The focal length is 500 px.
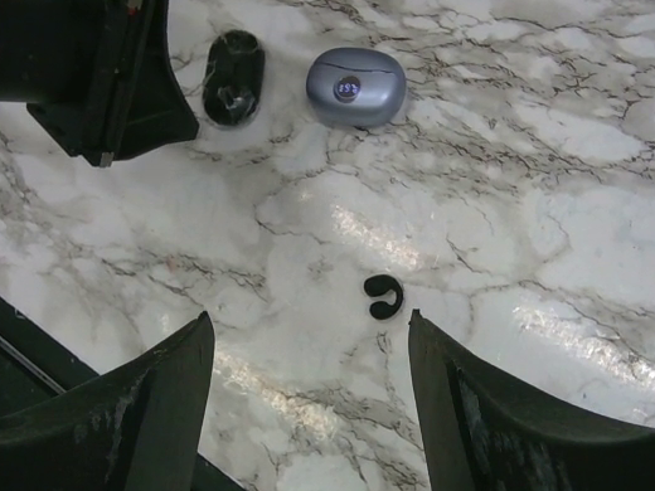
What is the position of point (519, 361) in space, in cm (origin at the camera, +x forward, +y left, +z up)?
(27.8, -11.0, -6.7)

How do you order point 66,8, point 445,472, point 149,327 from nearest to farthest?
point 445,472, point 66,8, point 149,327

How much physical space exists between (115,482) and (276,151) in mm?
278

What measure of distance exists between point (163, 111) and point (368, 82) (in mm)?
124

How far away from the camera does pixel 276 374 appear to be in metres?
0.31

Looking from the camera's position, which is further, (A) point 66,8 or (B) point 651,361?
(B) point 651,361

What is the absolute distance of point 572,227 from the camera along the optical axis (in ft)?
0.94

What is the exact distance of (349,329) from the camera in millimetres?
304

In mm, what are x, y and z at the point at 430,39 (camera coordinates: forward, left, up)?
(330, -68, 135)

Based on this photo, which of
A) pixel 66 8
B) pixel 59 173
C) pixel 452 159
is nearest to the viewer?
pixel 66 8

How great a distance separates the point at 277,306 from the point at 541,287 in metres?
0.16

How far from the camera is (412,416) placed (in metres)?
0.29

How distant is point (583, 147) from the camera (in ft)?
0.96

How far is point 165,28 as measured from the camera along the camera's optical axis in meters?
0.25

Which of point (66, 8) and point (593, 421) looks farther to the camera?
point (66, 8)

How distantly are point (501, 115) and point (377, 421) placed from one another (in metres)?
0.20

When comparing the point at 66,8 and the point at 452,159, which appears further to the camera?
the point at 452,159

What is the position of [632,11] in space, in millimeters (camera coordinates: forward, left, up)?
(303, -186, 142)

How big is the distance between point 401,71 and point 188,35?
0.17 m

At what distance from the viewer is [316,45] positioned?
1.142 ft

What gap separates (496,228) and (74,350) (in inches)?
11.67

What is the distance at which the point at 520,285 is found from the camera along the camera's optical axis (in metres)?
0.29

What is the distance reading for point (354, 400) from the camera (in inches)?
11.61
